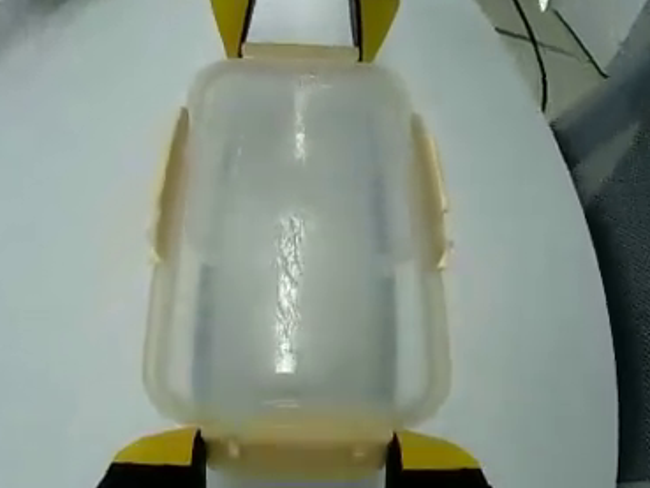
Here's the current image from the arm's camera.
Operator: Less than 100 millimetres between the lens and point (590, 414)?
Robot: no
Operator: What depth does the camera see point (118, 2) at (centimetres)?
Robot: Depth: 35.0 centimetres.
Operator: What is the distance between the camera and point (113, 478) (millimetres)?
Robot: It's about 66 millimetres away.
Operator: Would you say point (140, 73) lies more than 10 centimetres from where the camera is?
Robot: yes
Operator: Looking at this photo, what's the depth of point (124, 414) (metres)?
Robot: The camera is 0.174 metres from point (124, 414).
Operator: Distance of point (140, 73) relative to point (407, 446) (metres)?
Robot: My estimate is 0.347 metres.
